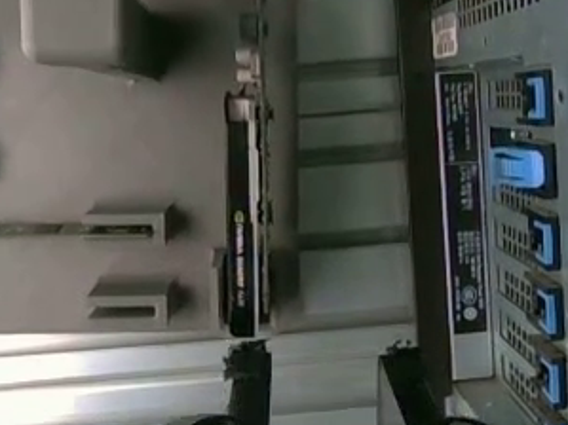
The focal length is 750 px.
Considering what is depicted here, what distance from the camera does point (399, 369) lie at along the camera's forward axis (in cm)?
13.8

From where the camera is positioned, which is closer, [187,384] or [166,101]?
[166,101]

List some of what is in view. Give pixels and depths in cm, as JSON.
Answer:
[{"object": "pale grey tray", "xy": [61, 152], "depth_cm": 34.3}]

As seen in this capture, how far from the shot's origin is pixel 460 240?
0.342 meters

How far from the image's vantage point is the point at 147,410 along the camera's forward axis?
1.207 feet

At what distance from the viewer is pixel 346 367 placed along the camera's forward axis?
367 mm

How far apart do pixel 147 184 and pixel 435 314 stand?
0.146 meters

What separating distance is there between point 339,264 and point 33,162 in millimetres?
150

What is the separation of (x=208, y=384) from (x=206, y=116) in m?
0.129

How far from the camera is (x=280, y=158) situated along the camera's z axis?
34.6 cm

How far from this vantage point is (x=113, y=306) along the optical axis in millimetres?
335

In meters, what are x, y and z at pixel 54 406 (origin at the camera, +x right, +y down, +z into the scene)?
(-0.111, 0.093, 0.367)

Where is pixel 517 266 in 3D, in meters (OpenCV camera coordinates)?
(0.096, 0.022, 0.309)

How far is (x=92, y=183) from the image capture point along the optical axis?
13.58 inches

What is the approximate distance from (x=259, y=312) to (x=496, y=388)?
0.123m

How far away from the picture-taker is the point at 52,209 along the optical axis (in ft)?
1.135

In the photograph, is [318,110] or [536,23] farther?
[318,110]

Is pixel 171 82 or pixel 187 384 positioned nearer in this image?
pixel 171 82
